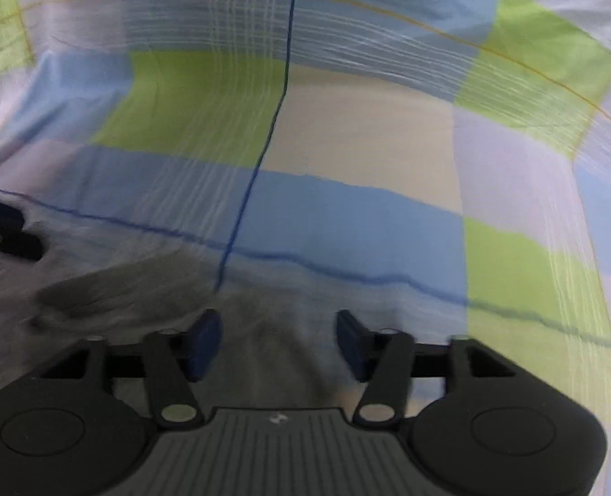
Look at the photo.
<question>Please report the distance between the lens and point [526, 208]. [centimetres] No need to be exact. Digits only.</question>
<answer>24</answer>
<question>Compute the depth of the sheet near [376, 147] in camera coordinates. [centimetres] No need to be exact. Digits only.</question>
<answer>26</answer>
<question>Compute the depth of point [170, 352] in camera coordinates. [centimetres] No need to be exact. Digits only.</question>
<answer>8</answer>
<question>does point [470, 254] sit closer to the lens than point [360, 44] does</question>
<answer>yes</answer>
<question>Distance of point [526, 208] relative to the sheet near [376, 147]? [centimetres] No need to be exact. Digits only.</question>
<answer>14</answer>
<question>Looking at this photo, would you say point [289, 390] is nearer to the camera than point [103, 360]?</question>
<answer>no</answer>
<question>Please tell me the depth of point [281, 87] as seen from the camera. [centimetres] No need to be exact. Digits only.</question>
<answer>30</answer>
